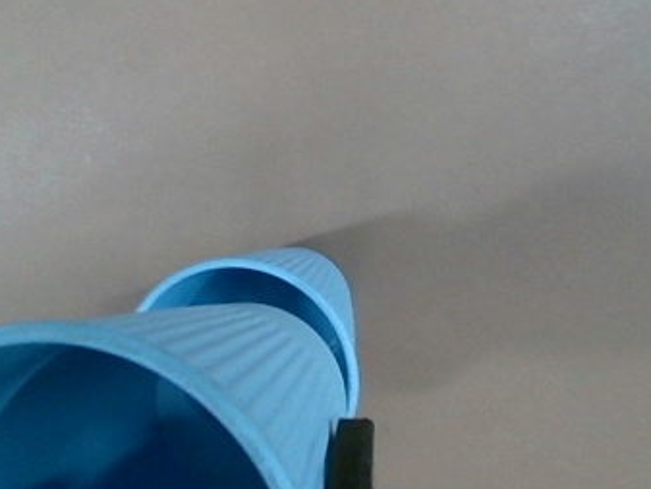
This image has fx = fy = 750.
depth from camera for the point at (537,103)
Approx. 0.333 m.

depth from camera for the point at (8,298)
Approx. 0.390 m.

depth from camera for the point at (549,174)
Approx. 0.339 m.

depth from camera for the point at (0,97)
Approx. 0.371 m.

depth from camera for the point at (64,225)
Approx. 0.377 m.

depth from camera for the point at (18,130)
Approx. 0.373 m.

